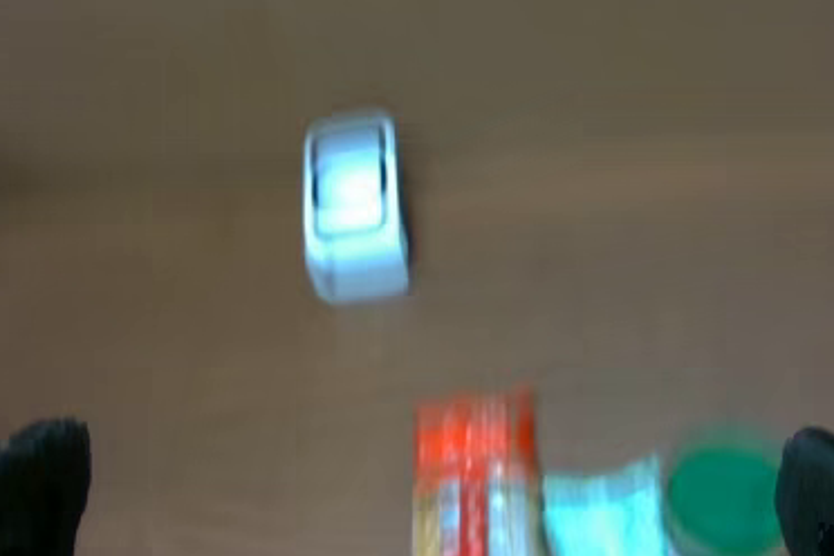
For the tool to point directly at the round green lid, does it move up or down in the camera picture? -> Down
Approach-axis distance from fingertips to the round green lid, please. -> 21.4 cm
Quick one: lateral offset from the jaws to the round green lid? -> 15.1 cm right
